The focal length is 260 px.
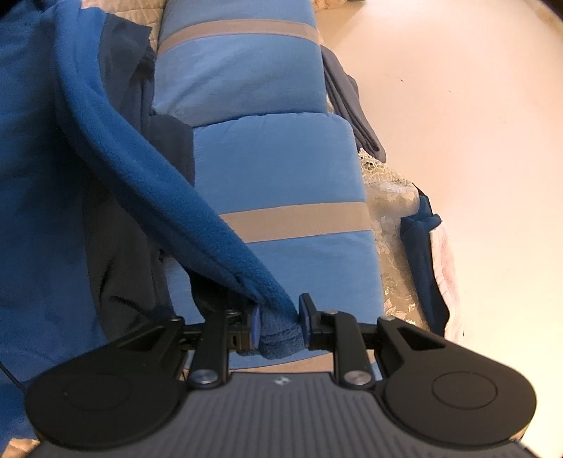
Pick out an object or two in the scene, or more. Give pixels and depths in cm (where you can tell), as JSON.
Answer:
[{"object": "sleeve", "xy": [169, 190]}, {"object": "pale wall", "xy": [475, 123], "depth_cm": 56.1}]

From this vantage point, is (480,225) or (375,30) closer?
(480,225)

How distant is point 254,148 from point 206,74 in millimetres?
160

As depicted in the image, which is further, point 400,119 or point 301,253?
point 400,119

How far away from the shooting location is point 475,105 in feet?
1.826

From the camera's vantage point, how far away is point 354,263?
1.174 ft

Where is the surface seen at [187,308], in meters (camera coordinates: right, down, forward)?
(-0.126, 0.097, 0.336)

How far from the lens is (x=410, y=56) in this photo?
612mm

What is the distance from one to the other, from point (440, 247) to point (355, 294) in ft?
0.609

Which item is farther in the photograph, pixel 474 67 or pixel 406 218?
pixel 474 67

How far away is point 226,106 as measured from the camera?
0.379 meters

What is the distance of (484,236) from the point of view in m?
0.556

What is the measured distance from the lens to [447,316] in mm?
383

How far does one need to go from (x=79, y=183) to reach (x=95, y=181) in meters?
0.023

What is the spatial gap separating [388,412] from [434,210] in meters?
0.685

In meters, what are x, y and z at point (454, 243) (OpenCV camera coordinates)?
(0.464, 0.017, 0.582)

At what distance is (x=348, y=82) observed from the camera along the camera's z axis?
508 millimetres

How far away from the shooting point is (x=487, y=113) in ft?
1.785
